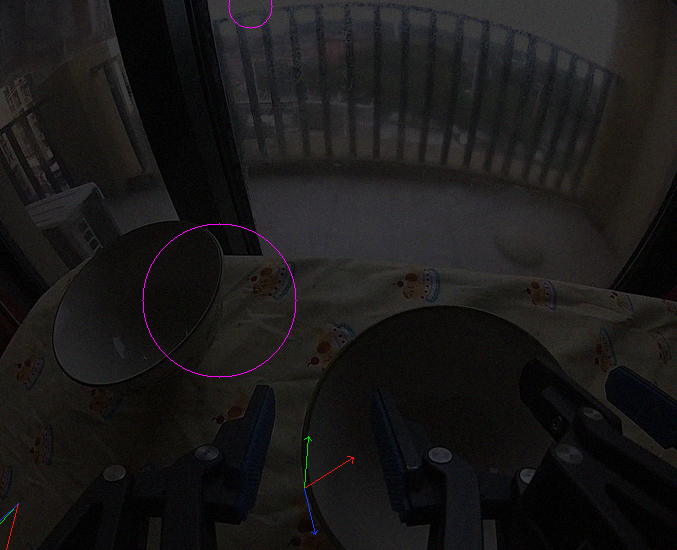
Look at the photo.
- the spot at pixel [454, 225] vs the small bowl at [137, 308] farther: The spot at pixel [454, 225].
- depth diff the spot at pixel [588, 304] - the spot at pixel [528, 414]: 10.4 cm.
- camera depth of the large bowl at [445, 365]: 14.5 cm.
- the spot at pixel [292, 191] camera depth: 45.2 cm.
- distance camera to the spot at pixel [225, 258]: 26.7 cm.
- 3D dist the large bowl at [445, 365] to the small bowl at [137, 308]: 20.7 cm.
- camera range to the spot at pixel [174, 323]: 19.7 cm.
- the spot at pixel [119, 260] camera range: 19.2 cm.
